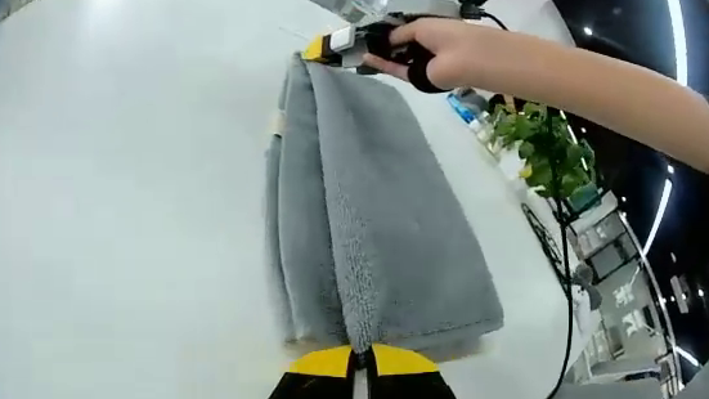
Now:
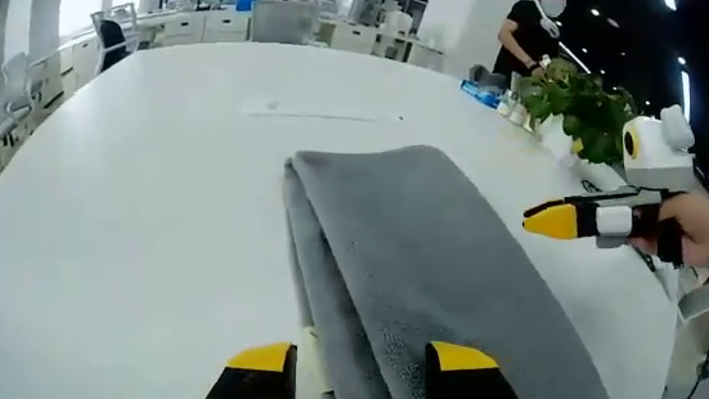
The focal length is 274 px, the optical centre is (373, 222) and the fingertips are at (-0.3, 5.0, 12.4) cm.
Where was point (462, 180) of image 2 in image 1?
[423, 136]
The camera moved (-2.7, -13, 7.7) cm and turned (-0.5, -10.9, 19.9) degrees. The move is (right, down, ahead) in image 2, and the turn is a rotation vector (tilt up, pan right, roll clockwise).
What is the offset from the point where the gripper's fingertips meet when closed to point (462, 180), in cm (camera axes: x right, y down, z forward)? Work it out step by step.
Same point in image 1: (423, 136)
Lens distortion: too large to triangulate
Depth ~ 27.6 cm
Right of the camera ~ 9.4 cm
Down from the camera ~ -4.4 cm
Offset = (right, down, depth) - fingertips = (9.4, -4.4, 27.6) - (-0.3, 5.0, 12.4) = (9.7, -9.4, 15.2) cm
Between the fingers? no
